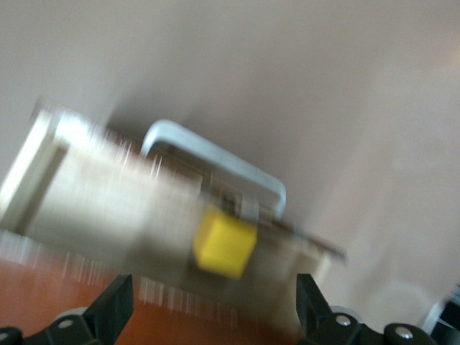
gripper approach distance the block at (223,244) ... 13 centimetres
fingers to the handle at (215,162) forward along the gripper's pointing direction ... 28 centimetres
